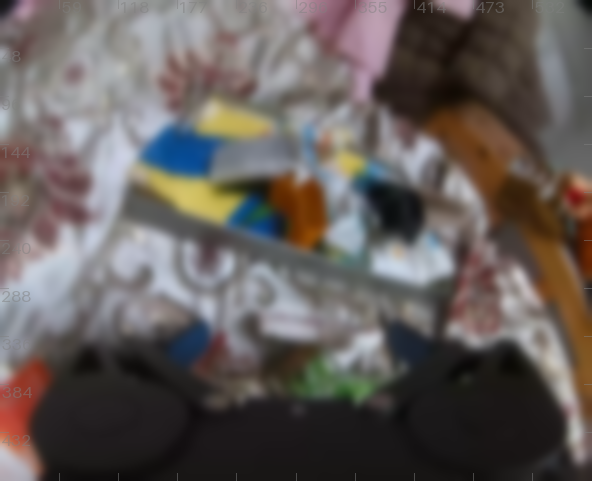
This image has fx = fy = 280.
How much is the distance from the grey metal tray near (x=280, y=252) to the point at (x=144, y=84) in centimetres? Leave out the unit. 30.0
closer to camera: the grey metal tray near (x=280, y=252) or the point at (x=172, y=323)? point at (x=172, y=323)
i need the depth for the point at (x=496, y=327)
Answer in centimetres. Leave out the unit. 30.5
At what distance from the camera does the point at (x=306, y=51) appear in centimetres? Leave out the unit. 39.7
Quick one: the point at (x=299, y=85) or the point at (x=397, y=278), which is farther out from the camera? point at (x=299, y=85)
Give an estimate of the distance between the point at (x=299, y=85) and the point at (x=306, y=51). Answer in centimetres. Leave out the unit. 7.7
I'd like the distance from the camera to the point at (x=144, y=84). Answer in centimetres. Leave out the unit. 27.5
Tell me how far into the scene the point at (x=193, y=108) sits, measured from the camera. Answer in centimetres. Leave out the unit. 30.9
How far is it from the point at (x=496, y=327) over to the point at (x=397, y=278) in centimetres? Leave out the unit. 19.4
